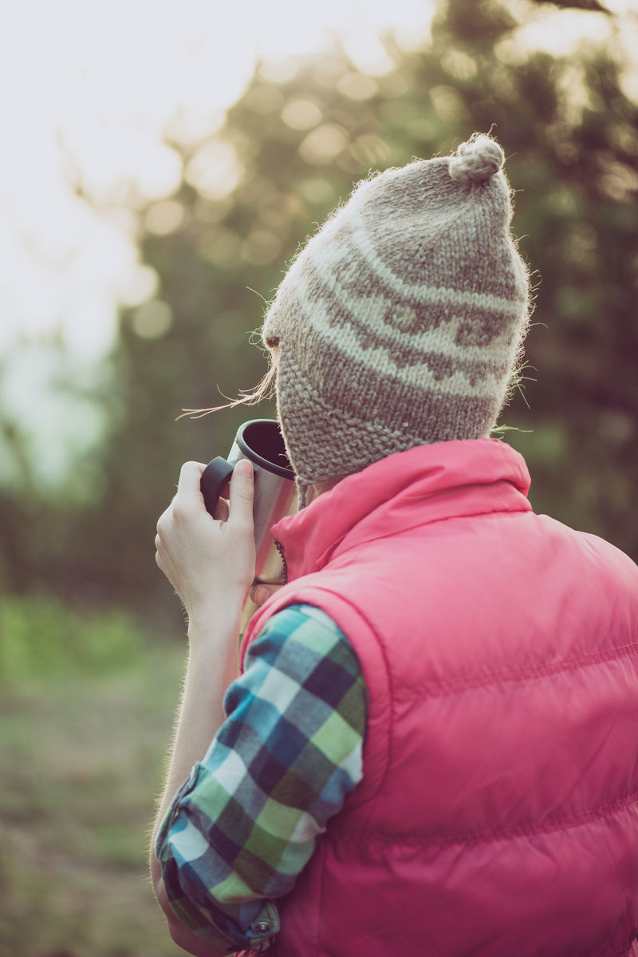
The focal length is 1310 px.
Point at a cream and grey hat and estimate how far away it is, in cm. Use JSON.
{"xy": [399, 315], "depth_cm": 94.5}
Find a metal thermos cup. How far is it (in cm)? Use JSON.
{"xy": [266, 492], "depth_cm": 107.4}
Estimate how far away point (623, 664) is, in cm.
95.4
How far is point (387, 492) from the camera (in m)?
0.949
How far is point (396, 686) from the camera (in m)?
0.854
